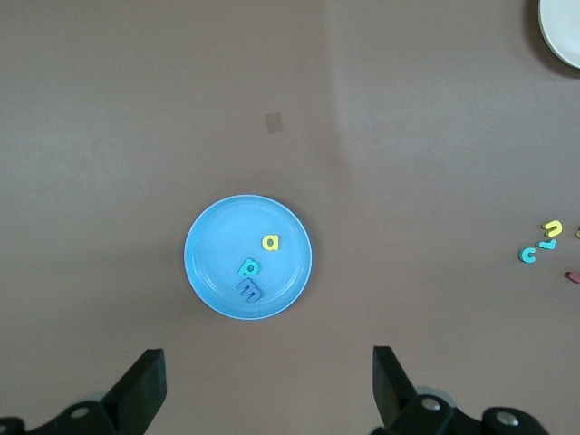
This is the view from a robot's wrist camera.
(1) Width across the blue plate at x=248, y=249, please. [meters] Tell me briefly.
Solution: Approximately 0.197 m.
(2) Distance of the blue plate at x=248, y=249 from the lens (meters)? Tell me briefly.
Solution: Maybe 0.561 m.
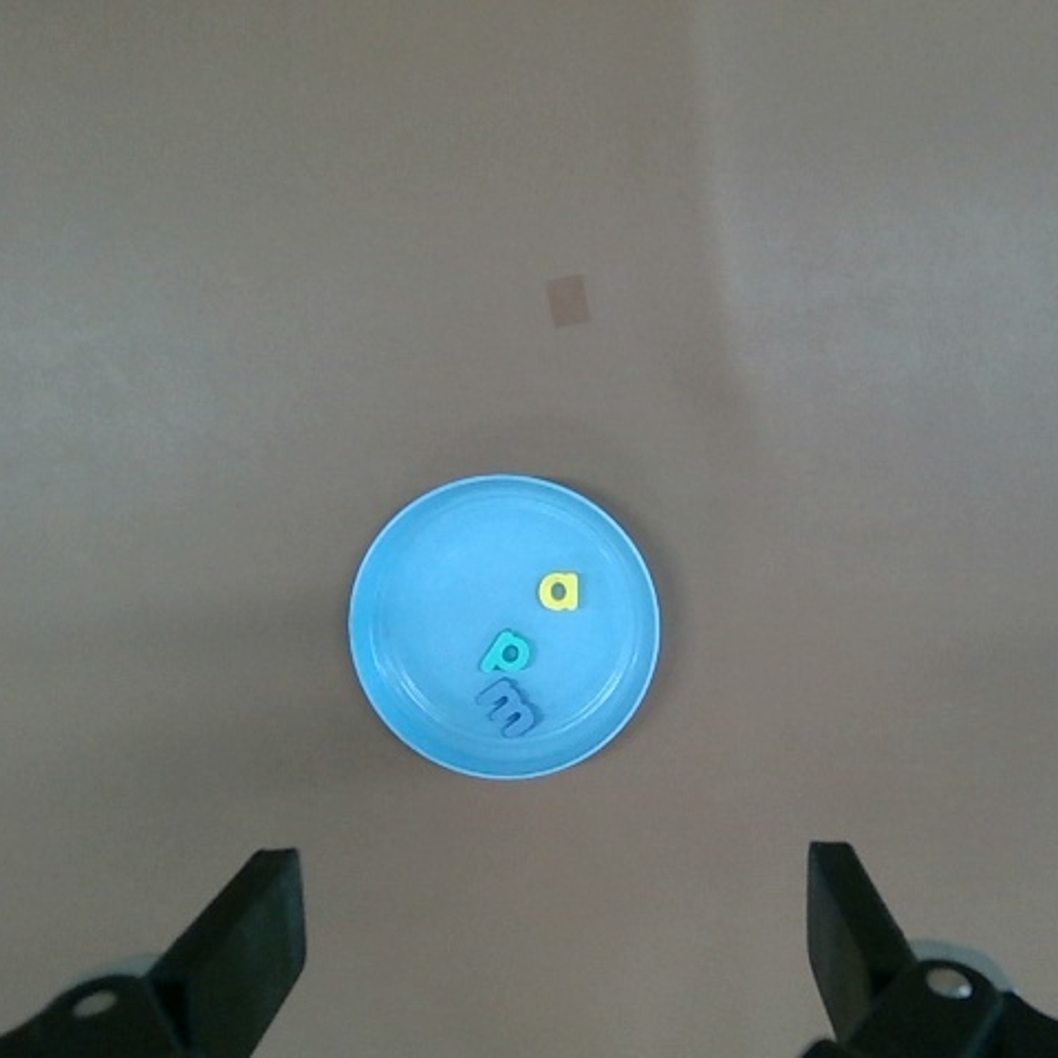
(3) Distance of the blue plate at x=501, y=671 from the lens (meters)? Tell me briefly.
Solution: Maybe 0.564 m.
